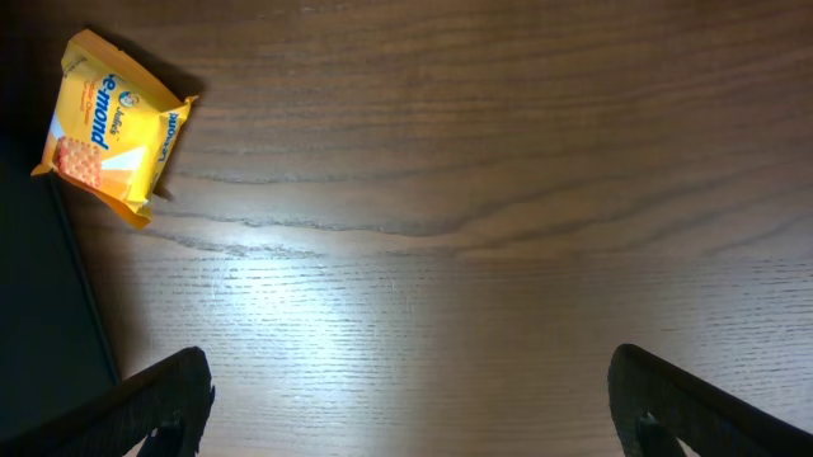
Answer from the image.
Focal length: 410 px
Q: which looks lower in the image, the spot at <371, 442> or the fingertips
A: The spot at <371, 442>.
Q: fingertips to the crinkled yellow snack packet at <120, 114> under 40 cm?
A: Yes.
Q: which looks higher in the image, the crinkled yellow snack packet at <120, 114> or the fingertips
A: The crinkled yellow snack packet at <120, 114>.
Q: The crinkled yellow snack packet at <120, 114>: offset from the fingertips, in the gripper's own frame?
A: Left by 13.6 cm, then up by 3.9 cm, then forward by 12.8 cm.
